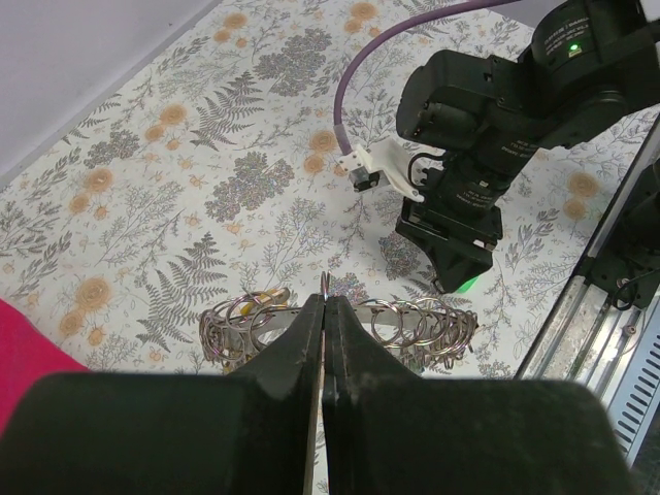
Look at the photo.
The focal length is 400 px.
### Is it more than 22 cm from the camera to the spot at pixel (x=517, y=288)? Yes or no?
Yes.

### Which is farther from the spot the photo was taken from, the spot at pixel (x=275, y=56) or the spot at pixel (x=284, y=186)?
The spot at pixel (x=275, y=56).

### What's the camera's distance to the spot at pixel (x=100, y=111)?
Around 61.7 cm.

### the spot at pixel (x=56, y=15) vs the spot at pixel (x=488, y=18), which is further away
The spot at pixel (x=488, y=18).

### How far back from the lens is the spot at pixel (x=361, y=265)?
Around 49.9 cm.

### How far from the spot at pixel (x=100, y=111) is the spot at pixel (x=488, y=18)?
Around 64.4 cm.

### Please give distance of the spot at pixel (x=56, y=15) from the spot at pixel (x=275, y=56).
Around 30.3 cm.

